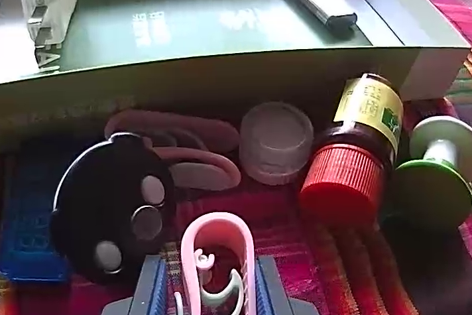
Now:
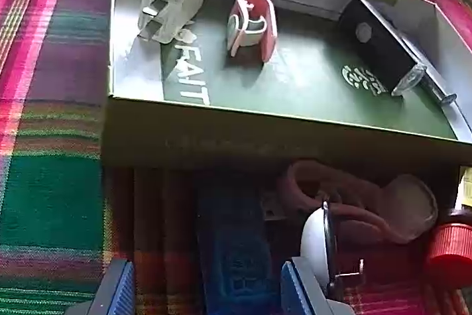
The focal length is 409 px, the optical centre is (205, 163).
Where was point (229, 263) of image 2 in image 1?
[29, 222]
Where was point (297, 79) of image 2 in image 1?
[163, 37]
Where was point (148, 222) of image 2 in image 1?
out of view
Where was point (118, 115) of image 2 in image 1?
out of view
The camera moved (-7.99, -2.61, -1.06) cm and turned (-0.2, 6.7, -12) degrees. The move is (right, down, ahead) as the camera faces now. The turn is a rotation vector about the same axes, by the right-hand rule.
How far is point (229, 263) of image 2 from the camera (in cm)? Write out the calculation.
Same point in image 1: (29, 222)
Lens distortion: too large to triangulate
Depth by eye ≈ 12.4 cm
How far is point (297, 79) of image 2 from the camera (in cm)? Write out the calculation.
Same point in image 1: (163, 37)
Lens distortion: small
Corrected for the turn = (163, 37) rotated by (0.2, -6.7, 12) degrees = (142, 22)
Parallax in x = 142 - 297 = -155 px
Pixels from centre = 142 - 205 = -63 px
Depth = (focal length · move right - pixels from centre · move ahead) / parallax = (409 · (-7.99) - (-63) · (-1.06)) / (-155) = (-3267.91 - 66.78) / (-155) = -3334.69 / (-155) = 21.5 cm
